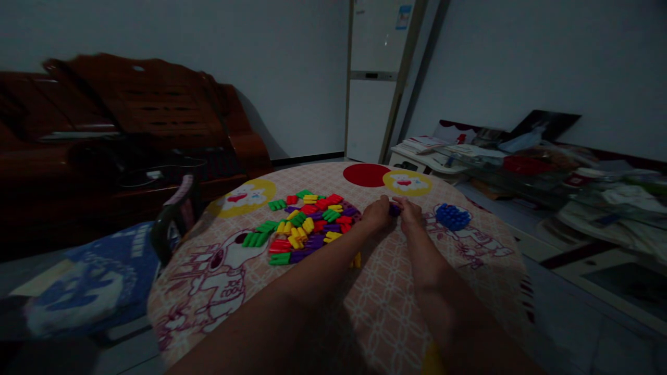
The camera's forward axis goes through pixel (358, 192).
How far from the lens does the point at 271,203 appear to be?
1.611 feet

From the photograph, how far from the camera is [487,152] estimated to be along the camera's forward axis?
100.8 centimetres

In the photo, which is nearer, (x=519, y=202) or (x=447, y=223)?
(x=447, y=223)

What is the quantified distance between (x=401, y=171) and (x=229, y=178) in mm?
920

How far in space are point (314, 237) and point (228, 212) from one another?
28.4cm

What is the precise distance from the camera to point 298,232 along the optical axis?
381mm

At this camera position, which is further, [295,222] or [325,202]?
[325,202]

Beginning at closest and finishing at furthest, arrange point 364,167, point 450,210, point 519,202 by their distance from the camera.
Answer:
point 450,210 → point 364,167 → point 519,202

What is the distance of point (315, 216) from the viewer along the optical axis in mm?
437

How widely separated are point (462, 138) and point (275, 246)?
1.43m

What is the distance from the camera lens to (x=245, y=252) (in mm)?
359

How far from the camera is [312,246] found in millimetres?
379

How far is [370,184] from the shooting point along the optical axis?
2.079 ft

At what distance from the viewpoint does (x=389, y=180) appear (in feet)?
2.18

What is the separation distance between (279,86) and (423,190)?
75.79 inches

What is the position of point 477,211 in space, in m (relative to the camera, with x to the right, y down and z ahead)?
(0.374, 0.079, 0.515)

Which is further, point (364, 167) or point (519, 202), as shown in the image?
point (519, 202)

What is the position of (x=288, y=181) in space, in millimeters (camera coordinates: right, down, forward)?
(-259, -55, 608)

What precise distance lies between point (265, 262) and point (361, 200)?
0.33m

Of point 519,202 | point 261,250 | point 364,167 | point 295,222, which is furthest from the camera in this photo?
point 519,202

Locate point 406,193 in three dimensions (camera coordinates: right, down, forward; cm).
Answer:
(17.5, 0.6, 60.1)

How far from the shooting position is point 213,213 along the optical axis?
0.47 m

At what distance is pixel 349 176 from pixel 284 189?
25.5cm
